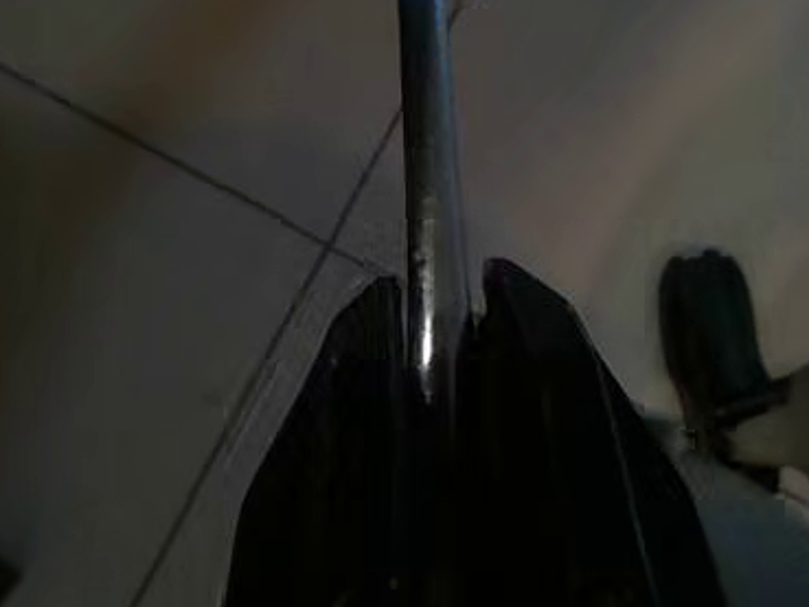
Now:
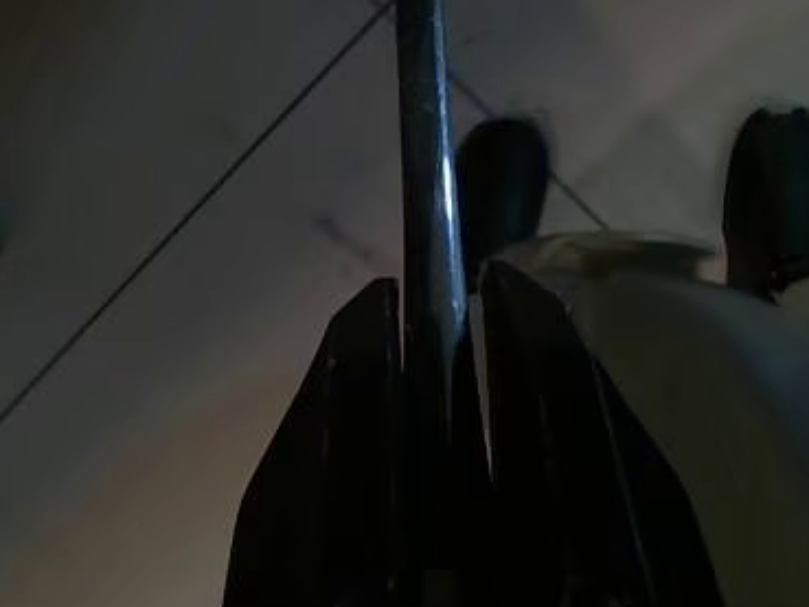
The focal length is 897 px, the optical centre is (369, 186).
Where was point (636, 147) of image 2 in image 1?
hidden
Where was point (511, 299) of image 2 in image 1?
on the gripper
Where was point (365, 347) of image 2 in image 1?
on the gripper
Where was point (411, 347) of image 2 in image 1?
on the gripper
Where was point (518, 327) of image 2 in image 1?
on the gripper
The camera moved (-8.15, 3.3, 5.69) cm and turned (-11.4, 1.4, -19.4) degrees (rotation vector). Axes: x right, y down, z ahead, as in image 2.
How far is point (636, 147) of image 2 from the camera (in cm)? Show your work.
Match in image 1: hidden, so can't triangulate
Depth by eye: about 63.8 cm
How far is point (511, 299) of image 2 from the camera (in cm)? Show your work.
Match in image 1: it moves with the camera, so can't triangulate
Depth by eye: about 9.3 cm
